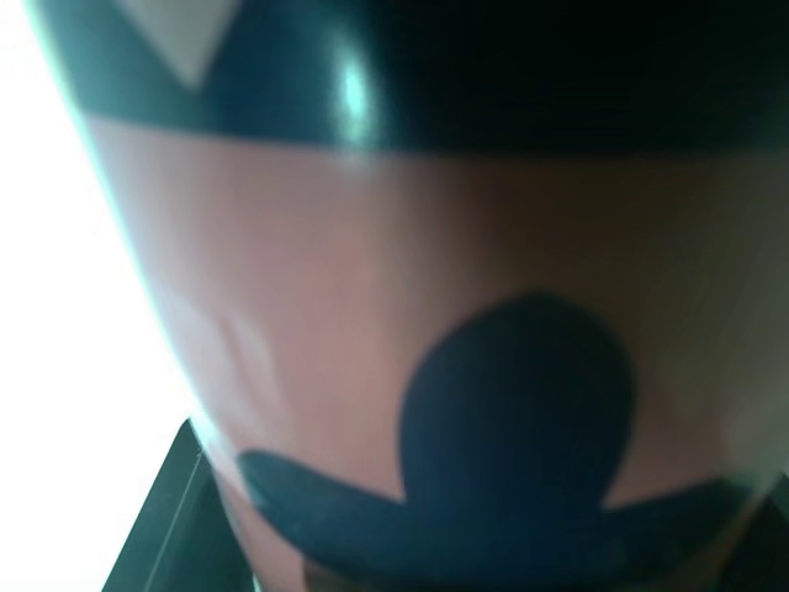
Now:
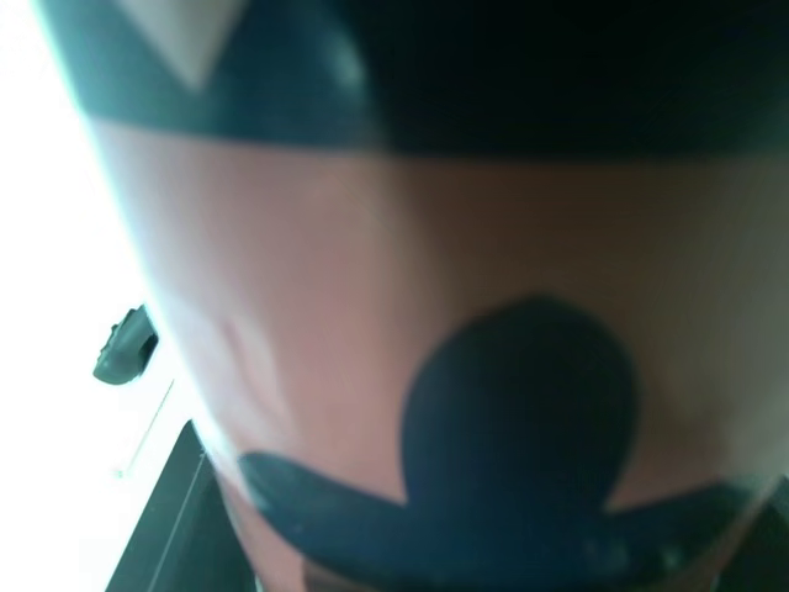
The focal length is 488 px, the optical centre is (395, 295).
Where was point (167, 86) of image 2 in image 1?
moved
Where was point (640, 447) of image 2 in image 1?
on the gripper
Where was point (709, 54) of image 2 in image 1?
on the gripper
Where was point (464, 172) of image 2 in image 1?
moved
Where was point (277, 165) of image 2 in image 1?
moved
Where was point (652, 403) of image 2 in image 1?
on the gripper
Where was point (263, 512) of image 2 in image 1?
moved
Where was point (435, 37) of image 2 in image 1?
on the gripper
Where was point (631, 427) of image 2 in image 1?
on the gripper
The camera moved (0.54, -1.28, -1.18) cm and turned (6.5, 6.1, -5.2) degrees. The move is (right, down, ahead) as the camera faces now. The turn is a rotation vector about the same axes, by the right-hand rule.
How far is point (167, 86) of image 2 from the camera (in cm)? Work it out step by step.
Match in image 1: it moved, so can't triangulate
Depth by eye ≈ 4.4 cm
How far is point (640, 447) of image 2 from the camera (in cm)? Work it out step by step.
Match in image 1: it moves with the camera, so can't triangulate
Depth by eye ≈ 6.3 cm
